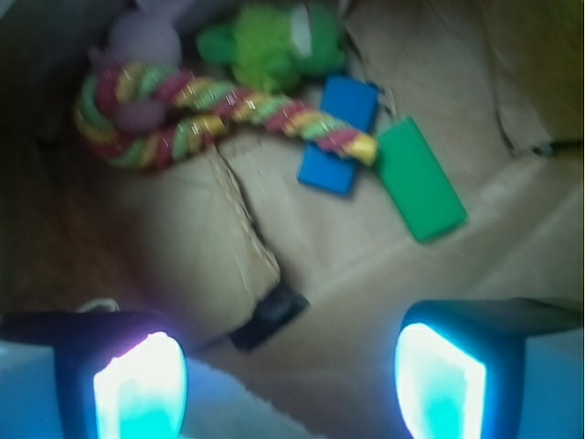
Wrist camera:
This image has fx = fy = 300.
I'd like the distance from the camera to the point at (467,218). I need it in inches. 6.5
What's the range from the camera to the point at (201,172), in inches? 7.5
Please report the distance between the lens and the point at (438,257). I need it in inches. 6.6
